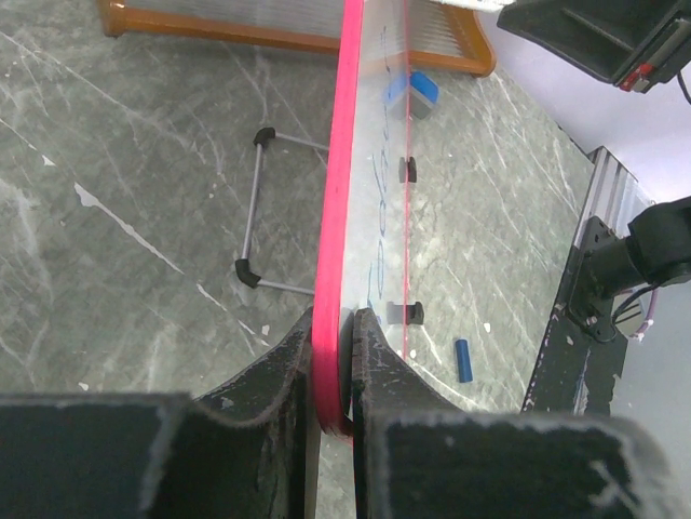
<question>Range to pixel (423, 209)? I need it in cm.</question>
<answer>I'd say 51 centimeters.</answer>
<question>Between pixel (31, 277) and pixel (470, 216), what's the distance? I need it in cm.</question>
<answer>My estimate is 43 centimeters.</answer>
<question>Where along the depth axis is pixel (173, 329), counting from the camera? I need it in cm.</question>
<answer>Somewhere near 33 centimeters.</answer>
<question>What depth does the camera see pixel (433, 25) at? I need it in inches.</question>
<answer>I'd say 26 inches.</answer>
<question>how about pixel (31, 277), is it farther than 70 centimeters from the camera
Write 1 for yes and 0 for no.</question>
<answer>0</answer>
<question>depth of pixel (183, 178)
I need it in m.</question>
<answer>Maybe 0.38 meters.</answer>
